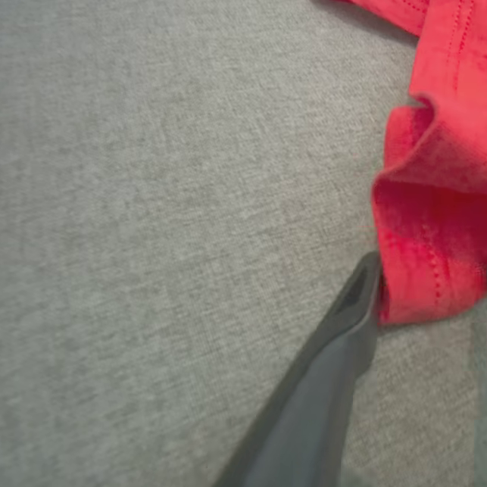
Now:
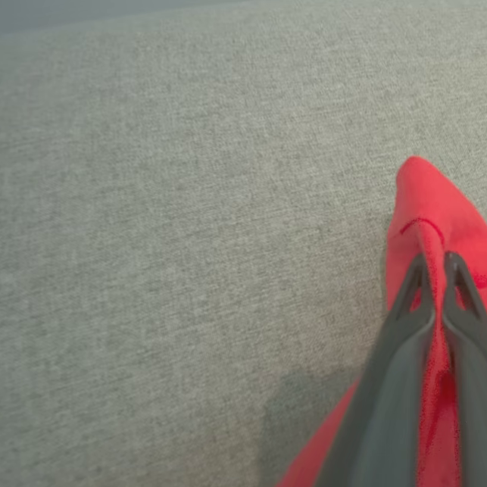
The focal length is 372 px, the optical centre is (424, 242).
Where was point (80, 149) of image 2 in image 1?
out of view
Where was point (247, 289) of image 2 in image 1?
[124, 6]
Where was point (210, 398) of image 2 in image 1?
[74, 57]
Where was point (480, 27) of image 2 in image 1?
out of view
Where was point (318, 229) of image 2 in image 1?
out of view
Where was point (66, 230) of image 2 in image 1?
out of view
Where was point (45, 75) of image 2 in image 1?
out of view
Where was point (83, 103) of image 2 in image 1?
out of view
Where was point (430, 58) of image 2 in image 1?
out of view
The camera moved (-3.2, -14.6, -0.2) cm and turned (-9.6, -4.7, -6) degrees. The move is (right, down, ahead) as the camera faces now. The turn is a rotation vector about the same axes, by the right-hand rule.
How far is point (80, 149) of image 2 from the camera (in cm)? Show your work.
Match in image 1: out of view, so can't triangulate
Estimated depth ≈ 14.4 cm
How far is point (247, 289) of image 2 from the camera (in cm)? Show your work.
Match in image 1: (124, 6)
Lens distortion: too large to triangulate
Estimated depth ≈ 13.4 cm
